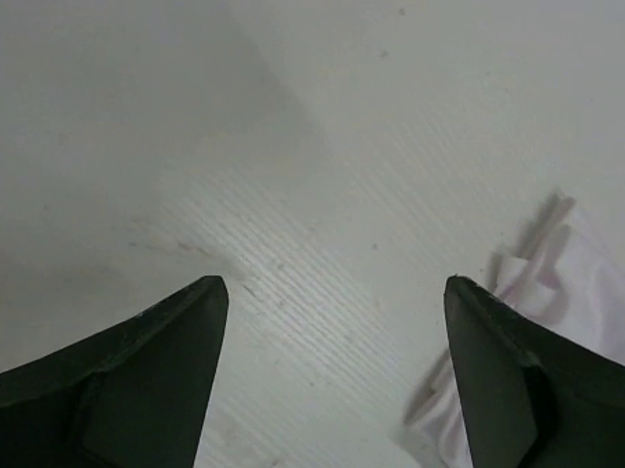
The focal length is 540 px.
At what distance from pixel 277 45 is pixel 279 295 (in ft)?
0.329

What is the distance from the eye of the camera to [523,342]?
0.092 metres

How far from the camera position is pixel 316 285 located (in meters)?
0.226

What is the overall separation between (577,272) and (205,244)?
0.189 m

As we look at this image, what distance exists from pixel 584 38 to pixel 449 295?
0.248 meters

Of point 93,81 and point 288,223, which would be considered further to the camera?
point 288,223

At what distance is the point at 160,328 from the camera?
0.105m

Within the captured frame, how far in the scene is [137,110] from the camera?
0.192 metres

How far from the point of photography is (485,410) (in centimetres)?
10.4

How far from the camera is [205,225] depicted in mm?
204

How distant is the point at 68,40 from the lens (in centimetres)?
18.2

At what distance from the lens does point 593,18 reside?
1.031ft

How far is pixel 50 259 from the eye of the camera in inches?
7.09

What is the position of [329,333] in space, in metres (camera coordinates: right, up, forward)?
(0.007, -0.042, 0.229)

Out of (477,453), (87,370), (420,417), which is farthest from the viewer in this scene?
(420,417)

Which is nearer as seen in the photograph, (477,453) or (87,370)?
(87,370)

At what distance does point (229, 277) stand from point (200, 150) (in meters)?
0.049

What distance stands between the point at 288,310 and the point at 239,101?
8.5 centimetres

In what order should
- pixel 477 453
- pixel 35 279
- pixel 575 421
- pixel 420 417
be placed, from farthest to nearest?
pixel 420 417
pixel 35 279
pixel 477 453
pixel 575 421

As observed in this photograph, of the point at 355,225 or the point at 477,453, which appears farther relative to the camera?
the point at 355,225

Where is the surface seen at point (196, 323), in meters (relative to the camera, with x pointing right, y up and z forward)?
(-0.026, -0.020, 0.126)

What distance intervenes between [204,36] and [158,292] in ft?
0.314

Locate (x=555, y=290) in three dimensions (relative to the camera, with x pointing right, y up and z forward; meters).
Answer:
(0.122, -0.028, 0.263)
